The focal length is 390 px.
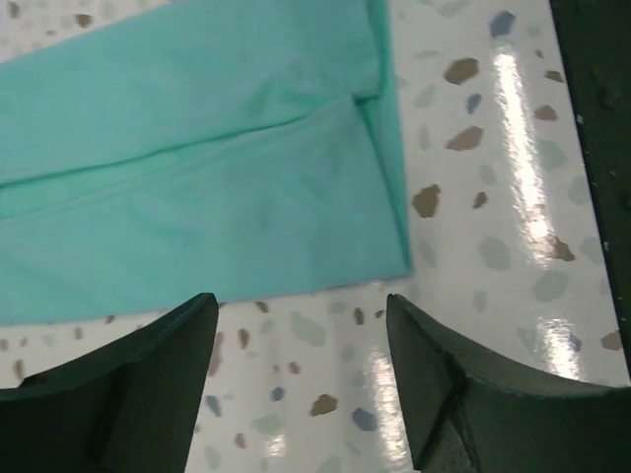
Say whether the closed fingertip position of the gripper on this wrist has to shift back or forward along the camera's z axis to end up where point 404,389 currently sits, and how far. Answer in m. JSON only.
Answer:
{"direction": "back", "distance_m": 0.031}

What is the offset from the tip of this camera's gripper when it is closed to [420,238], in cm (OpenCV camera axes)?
(6.5, -2.5, 7.3)

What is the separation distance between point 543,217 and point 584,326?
58 mm

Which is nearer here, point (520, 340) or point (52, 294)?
point (520, 340)

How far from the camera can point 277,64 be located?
259 mm

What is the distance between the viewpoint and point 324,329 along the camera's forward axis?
236 mm

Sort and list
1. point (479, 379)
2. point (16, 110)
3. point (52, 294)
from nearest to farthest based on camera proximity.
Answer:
1. point (479, 379)
2. point (52, 294)
3. point (16, 110)

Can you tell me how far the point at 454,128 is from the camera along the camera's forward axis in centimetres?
21.9

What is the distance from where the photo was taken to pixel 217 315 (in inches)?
5.80

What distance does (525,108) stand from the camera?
20.7cm

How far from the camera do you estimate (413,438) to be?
0.352 feet

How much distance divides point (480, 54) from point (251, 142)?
15.0 cm

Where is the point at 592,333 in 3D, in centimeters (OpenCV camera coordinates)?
(13.5, 4.7, 19.0)

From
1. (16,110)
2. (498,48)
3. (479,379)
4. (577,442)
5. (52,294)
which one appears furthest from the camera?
(16,110)

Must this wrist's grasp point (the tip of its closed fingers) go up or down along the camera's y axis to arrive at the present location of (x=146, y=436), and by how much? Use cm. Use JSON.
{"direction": "down", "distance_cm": 2.0}

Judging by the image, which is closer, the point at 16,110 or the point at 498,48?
the point at 498,48

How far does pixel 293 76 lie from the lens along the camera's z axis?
0.835 feet

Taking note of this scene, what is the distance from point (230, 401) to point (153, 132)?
7.92 inches

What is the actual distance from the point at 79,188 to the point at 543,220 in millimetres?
334

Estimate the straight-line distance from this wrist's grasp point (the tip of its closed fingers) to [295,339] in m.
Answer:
0.102

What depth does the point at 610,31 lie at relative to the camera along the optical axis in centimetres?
19.4

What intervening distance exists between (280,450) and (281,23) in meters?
0.282

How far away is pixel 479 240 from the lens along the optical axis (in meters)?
0.210

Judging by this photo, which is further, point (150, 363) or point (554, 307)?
point (554, 307)

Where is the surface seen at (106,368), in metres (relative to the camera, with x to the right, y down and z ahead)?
(-0.044, 0.026, 0.078)

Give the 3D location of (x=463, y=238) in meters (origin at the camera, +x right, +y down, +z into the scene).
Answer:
(0.079, 0.000, 0.213)

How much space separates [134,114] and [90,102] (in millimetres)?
53
